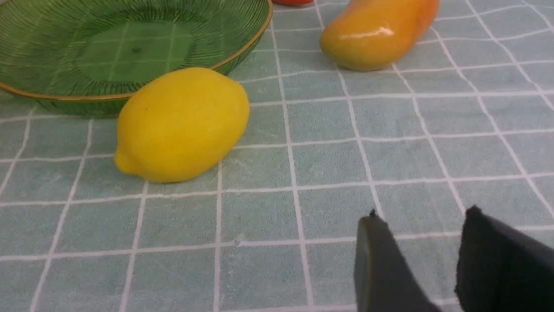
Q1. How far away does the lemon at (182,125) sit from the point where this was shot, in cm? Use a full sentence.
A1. Measured from the camera, the lemon at (182,125) is 25.3 centimeters away.

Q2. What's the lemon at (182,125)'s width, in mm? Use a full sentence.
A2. The width of the lemon at (182,125) is 77 millimeters.

